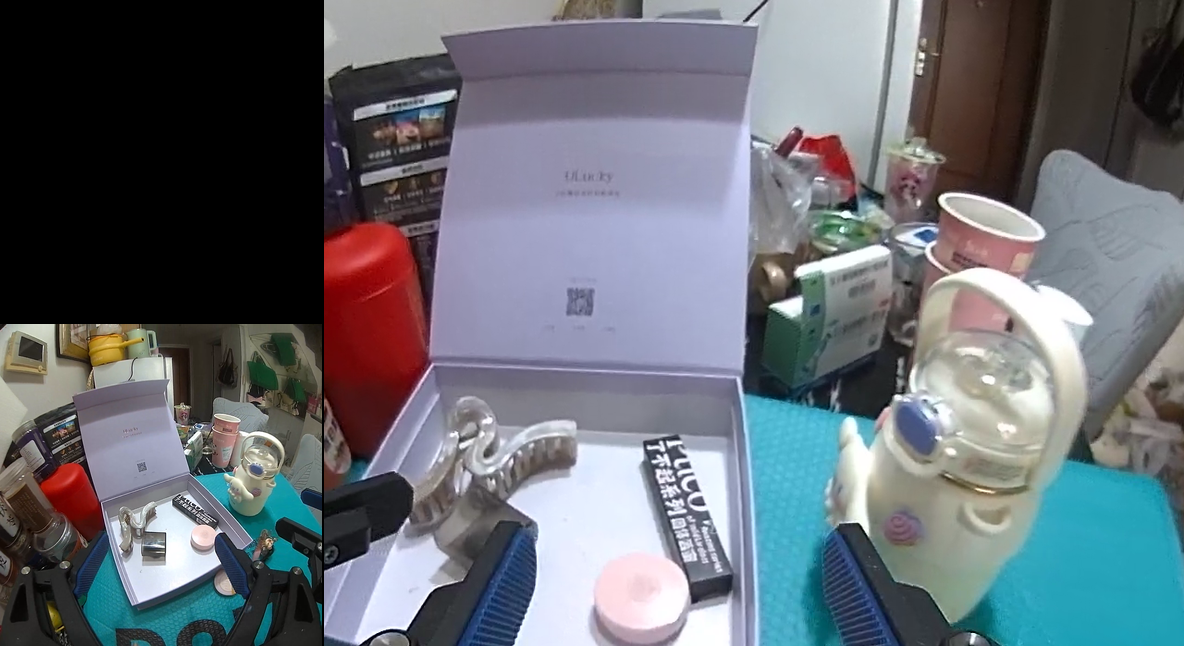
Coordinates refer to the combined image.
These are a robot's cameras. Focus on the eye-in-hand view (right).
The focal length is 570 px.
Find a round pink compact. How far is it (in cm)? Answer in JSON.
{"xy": [642, 597], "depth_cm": 27.7}
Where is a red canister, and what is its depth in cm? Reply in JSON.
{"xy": [354, 314], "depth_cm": 31.8}
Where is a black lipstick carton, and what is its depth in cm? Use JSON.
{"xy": [687, 518], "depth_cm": 32.3}
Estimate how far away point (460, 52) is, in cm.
34.1
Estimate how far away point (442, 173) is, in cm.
39.4
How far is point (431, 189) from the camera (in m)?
0.398
